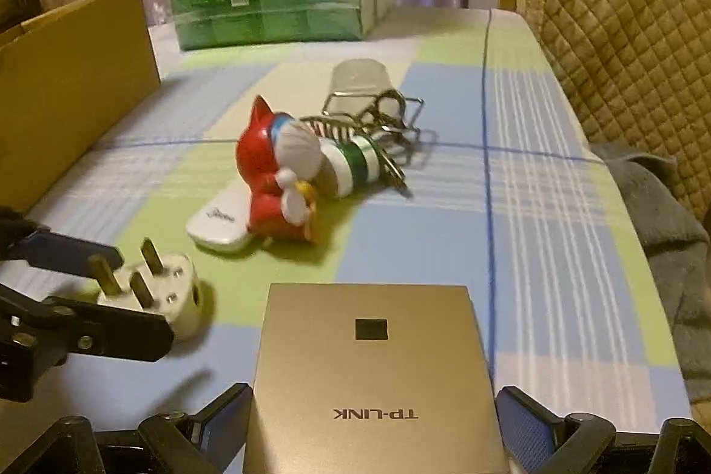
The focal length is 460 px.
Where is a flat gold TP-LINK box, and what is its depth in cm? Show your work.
Position in the image: (375, 356)
Edge pixels: (253, 386), (492, 386)
Apparent size = 492 - 253 = 239 px
True size: about 7.7 cm
Distance = focal length * true size / apparent size = 460 * 7.7 / 239 = 14.8 cm
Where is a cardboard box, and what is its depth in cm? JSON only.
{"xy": [14, 107], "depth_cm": 24.9}
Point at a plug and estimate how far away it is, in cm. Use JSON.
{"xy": [165, 292], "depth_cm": 18.7}
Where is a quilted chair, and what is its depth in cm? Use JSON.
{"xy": [639, 34], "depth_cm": 52.3}
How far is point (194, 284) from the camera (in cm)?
19.6
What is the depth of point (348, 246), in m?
0.238
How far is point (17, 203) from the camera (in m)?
0.275
